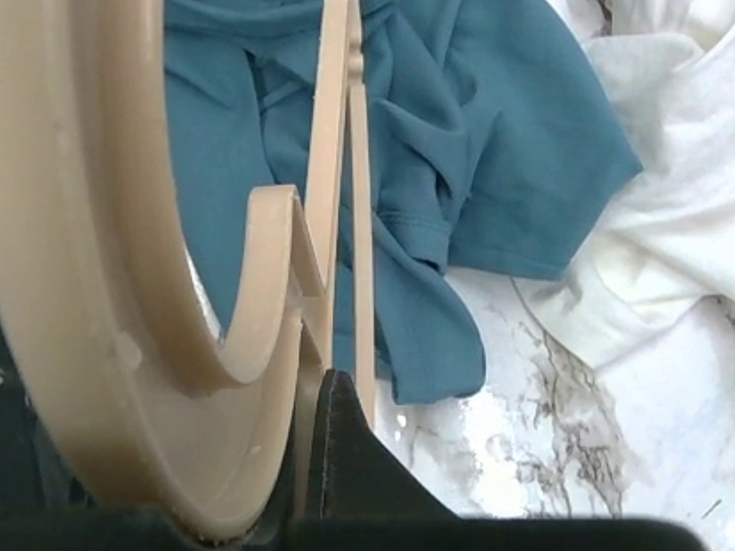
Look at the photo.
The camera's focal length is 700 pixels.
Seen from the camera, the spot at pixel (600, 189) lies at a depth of 32 centimeters.
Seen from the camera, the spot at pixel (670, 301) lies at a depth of 36 centimeters.
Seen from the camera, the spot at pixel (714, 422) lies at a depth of 36 centimeters.
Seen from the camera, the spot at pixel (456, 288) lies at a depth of 37 centimeters.
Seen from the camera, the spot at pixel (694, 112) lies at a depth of 30 centimeters.
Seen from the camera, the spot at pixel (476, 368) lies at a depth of 33 centimeters.
